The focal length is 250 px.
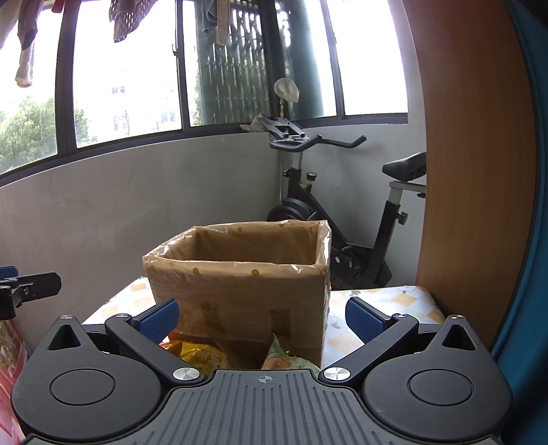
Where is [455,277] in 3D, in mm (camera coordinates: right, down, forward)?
(521, 104, 548)

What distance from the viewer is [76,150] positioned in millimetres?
1075

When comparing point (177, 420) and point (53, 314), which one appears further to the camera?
point (53, 314)

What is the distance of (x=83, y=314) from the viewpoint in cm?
113.0

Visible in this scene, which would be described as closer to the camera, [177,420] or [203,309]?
[177,420]

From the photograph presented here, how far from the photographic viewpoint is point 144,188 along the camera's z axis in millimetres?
1243

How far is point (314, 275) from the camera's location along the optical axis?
331 millimetres

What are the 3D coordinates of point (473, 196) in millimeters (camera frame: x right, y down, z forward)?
(515, -104, 466)

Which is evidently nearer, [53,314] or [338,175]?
[53,314]

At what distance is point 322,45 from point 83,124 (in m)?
1.627

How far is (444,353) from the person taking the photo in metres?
0.056

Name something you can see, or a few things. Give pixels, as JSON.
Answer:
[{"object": "red packet", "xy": [10, 359]}]

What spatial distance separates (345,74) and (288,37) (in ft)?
2.300

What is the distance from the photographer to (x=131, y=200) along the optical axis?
3.969 ft

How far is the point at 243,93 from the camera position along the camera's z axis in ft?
5.726

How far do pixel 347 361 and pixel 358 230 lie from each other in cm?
152.8

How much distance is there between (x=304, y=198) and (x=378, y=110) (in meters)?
0.725

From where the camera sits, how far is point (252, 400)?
0.159 ft
